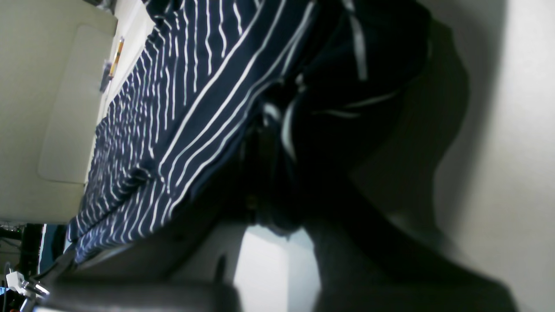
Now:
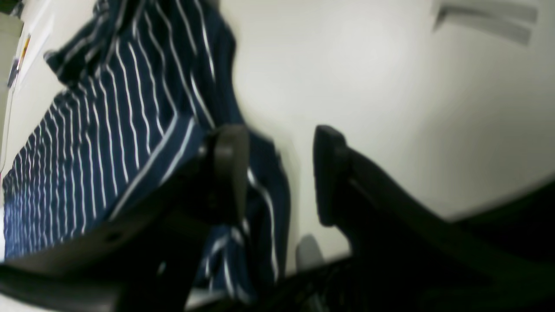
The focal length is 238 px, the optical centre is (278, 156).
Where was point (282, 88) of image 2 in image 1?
out of view
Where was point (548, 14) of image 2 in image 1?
out of view
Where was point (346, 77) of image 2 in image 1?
out of view
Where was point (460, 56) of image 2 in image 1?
out of view
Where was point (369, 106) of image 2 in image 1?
out of view
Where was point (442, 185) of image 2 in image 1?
out of view
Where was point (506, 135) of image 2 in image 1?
out of view
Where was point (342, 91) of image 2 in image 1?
out of view
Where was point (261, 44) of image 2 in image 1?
out of view
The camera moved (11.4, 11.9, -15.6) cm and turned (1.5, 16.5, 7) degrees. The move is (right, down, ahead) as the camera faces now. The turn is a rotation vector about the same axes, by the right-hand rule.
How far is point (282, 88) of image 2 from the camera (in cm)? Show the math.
Same point in image 1: out of view, so can't triangulate
Depth by eye ~ 20.2 cm
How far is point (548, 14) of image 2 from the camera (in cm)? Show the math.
Same point in image 1: out of view, so can't triangulate
Depth by eye ~ 12.6 cm
